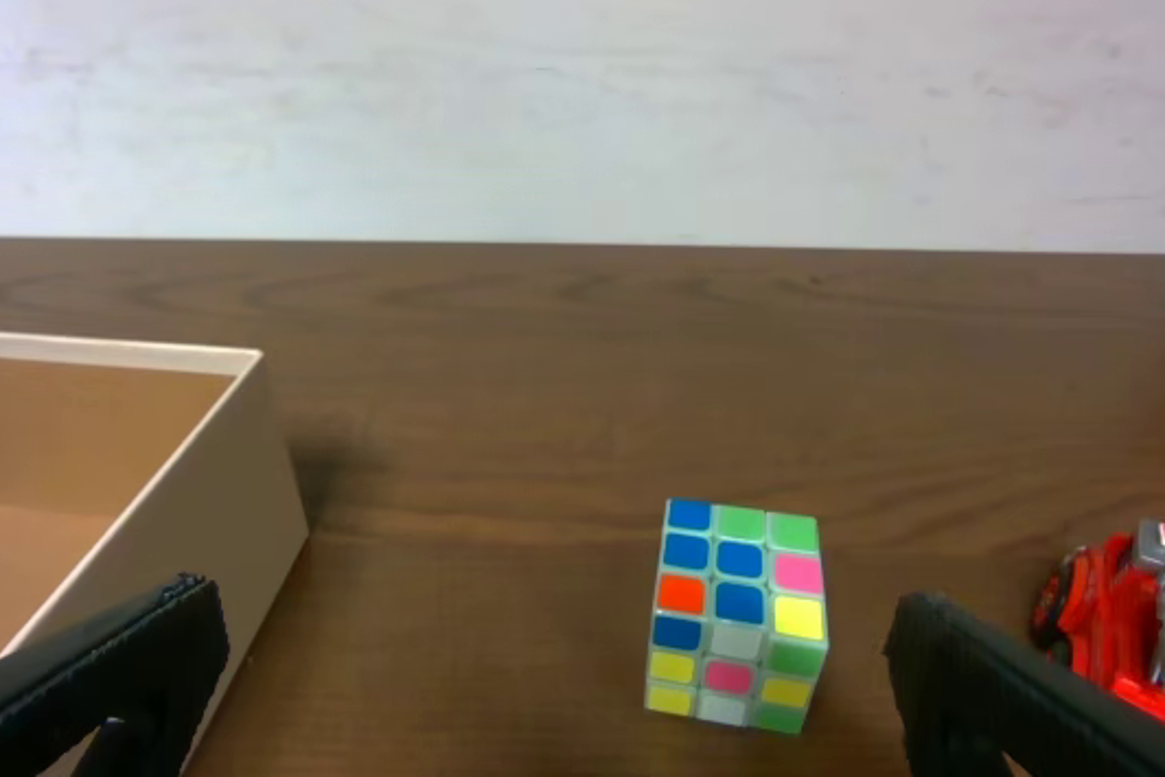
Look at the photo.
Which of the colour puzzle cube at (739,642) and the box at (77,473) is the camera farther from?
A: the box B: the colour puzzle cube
A
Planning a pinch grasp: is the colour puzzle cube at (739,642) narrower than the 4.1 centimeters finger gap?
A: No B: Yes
A
